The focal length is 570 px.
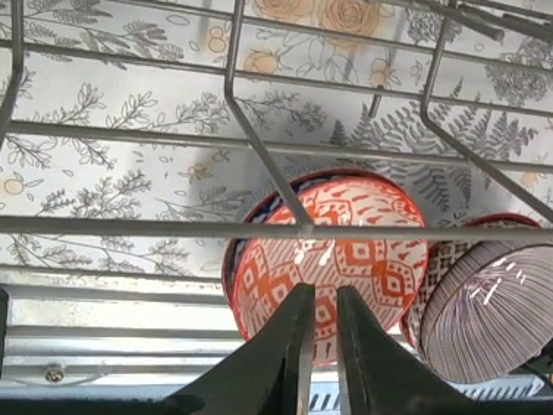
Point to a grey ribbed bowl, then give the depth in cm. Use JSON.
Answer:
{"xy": [505, 305], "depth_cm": 37.4}

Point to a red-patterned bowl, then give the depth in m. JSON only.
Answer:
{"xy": [330, 251], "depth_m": 0.351}

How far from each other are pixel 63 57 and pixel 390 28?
175 mm

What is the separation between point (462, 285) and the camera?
316mm

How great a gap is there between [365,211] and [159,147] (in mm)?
120

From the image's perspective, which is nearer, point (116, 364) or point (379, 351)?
point (379, 351)

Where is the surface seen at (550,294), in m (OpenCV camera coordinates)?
(0.181, 0.057, 0.361)

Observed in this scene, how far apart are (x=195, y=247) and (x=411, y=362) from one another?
27.9 centimetres

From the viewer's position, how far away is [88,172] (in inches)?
12.70

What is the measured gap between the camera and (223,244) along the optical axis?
0.367 m

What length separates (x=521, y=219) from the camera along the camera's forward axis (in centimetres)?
34.7

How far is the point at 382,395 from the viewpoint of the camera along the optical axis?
78mm

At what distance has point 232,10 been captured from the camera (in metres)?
0.302

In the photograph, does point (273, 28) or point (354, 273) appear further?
point (354, 273)

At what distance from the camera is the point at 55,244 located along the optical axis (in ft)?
1.107

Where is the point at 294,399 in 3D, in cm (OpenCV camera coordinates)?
(0.3, 3.0, 9.0)

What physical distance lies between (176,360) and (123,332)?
0.146ft

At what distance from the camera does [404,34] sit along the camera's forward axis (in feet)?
1.087
